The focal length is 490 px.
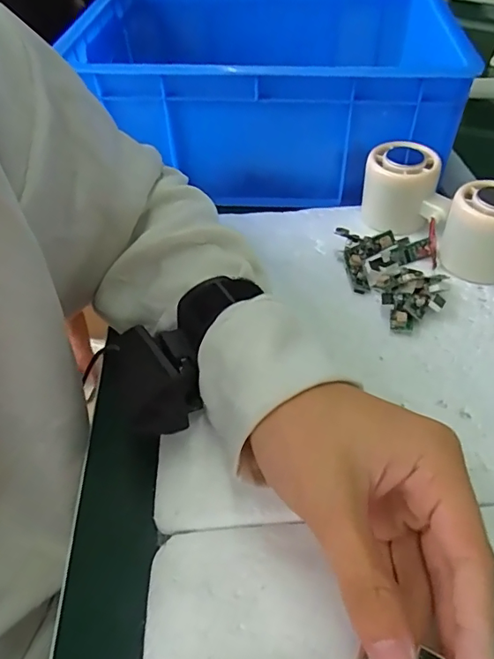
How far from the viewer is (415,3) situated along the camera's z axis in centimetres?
47.4

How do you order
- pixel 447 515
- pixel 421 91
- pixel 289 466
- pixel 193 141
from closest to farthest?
pixel 447 515 < pixel 289 466 < pixel 421 91 < pixel 193 141

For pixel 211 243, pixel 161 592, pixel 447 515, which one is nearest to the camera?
pixel 447 515

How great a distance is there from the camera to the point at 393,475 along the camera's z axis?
195 mm

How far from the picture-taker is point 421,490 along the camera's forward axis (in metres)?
0.191

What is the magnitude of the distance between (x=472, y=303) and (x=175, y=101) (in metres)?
0.273

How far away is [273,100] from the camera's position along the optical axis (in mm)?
377

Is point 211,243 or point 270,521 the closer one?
point 270,521

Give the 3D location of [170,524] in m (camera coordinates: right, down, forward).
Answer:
(-0.037, 0.095, 0.248)

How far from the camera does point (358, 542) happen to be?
0.599ft

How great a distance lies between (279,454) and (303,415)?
0.019m

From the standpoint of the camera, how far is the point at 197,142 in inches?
16.39

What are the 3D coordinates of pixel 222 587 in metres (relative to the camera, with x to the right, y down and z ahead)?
(-0.011, 0.115, 0.225)

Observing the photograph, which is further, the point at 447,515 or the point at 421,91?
the point at 421,91

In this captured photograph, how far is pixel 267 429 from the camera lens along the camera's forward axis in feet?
0.685

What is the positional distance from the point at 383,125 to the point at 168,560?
37.1 centimetres

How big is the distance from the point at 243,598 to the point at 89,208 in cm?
20.9

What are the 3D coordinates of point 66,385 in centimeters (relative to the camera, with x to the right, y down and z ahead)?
(-9.1, 2.8, 25.5)

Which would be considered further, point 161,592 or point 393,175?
point 393,175

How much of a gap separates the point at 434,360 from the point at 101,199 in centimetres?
21.8

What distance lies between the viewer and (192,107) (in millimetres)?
392

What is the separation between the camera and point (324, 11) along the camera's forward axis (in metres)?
0.525

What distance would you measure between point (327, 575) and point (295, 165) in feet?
1.078
